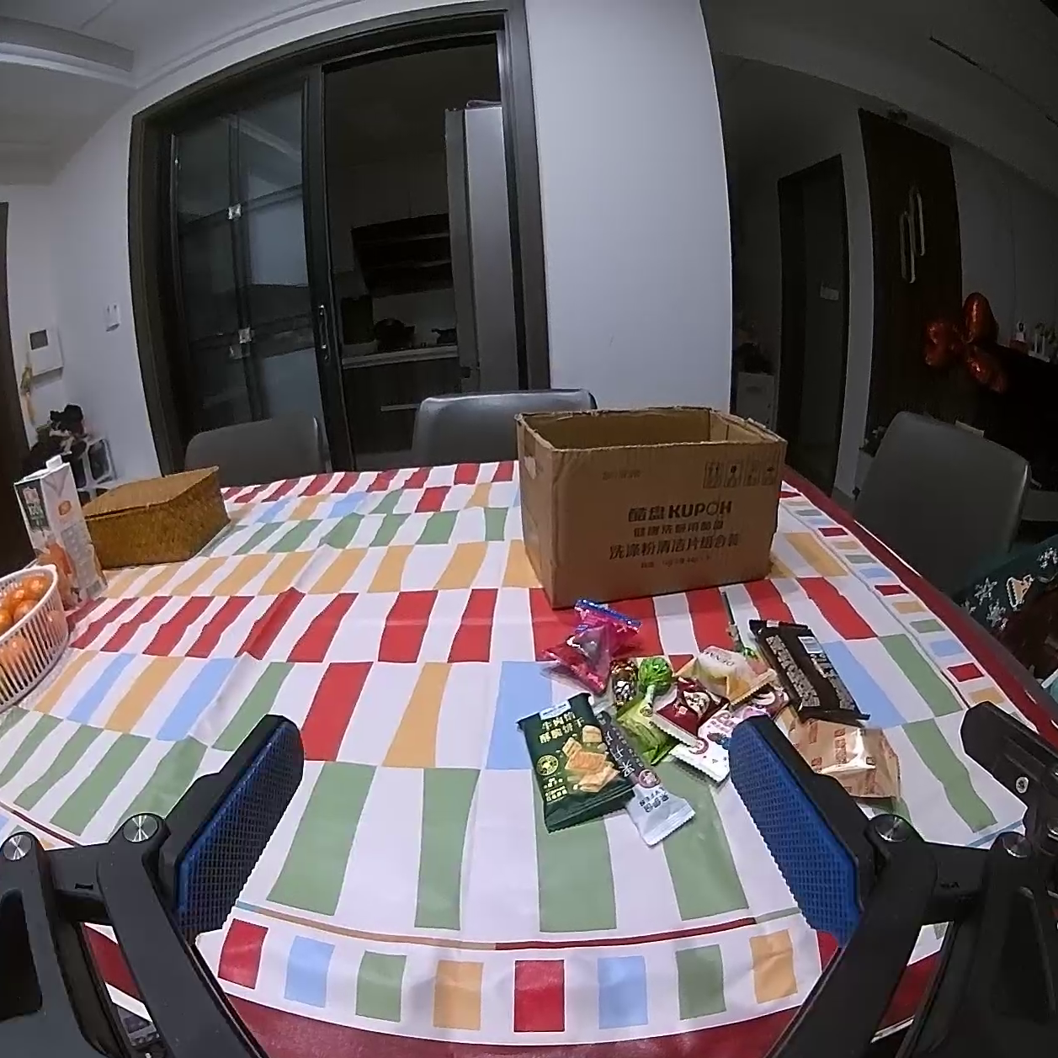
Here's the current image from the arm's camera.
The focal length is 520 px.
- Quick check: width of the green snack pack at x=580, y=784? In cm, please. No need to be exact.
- Approx. 5 cm.
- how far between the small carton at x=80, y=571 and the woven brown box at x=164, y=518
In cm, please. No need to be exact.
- Approx. 15 cm.
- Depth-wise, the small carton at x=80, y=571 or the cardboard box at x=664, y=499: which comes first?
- The cardboard box.
